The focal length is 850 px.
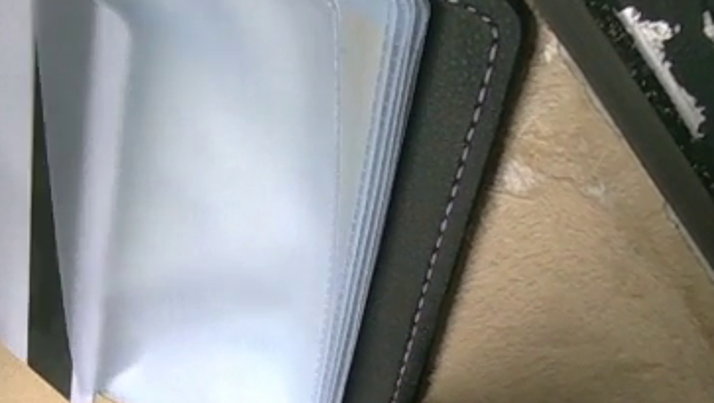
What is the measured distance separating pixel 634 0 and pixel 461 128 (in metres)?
0.03

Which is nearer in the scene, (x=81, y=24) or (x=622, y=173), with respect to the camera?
(x=622, y=173)

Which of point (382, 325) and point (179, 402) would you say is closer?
point (382, 325)

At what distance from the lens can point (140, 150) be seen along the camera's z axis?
138mm

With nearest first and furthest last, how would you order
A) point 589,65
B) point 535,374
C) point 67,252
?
point 589,65 → point 535,374 → point 67,252

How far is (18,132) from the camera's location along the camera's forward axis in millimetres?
148

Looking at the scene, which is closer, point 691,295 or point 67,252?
point 691,295

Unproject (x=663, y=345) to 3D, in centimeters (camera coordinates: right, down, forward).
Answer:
(4.5, 2.1, 11.7)

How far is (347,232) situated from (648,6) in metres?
0.05

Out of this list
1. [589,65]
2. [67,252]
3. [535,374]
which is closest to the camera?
[589,65]

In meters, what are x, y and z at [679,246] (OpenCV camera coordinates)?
(0.044, 0.006, 0.111)

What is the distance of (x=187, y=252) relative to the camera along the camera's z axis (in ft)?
0.46

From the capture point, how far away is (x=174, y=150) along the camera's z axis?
135 mm

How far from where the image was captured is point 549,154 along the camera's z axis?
0.12 meters

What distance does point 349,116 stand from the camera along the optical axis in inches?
4.62

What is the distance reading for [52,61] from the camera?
0.14 metres

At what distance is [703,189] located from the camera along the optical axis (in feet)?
0.34

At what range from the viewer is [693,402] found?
118mm

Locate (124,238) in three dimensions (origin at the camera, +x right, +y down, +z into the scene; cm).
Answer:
(-3.8, 0.7, 14.6)

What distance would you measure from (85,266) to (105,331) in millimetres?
13

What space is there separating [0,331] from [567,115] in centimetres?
12.0
